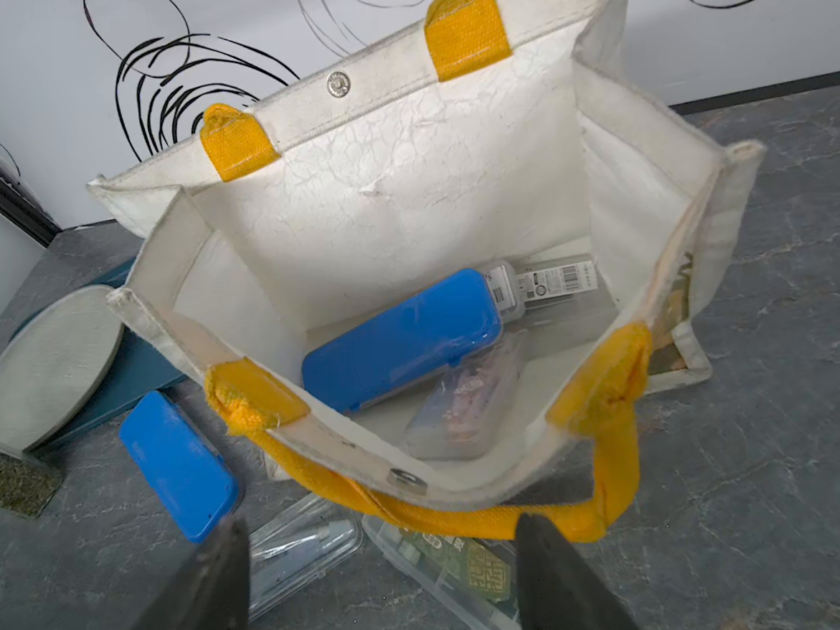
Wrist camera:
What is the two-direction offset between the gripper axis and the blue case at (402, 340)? 1.1 cm right / 10.4 cm down
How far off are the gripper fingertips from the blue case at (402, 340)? 23.7 cm
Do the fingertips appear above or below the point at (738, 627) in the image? above
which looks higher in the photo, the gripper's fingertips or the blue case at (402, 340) the blue case at (402, 340)
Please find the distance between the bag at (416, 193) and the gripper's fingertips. 22.3 cm
